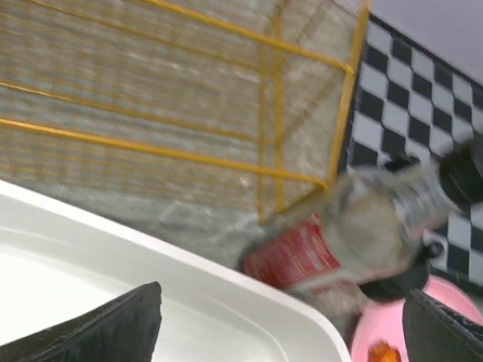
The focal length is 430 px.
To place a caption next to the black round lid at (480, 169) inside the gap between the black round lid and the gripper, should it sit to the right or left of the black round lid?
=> left
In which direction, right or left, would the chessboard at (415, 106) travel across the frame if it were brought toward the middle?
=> left
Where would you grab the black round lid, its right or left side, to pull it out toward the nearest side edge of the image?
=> right
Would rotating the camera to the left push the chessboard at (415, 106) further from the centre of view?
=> yes
